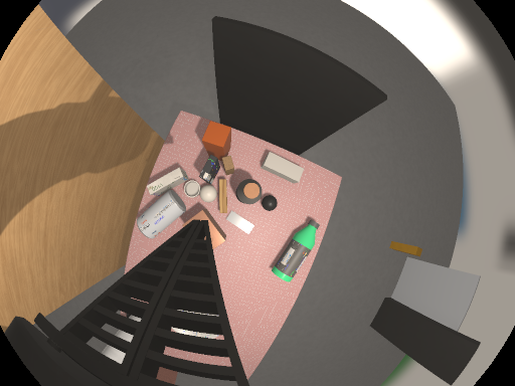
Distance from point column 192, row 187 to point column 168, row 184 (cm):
7.3 centimeters
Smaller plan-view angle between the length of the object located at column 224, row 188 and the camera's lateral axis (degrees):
88 deg
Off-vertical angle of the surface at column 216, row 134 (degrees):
90 deg
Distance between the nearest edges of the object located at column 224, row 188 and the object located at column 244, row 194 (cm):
2.2 centimeters
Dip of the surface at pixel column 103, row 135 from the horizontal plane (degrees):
90 deg
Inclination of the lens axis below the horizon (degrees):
81 deg
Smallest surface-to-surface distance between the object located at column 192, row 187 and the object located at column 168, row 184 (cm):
0.8 centimeters
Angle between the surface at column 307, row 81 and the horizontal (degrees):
90 deg
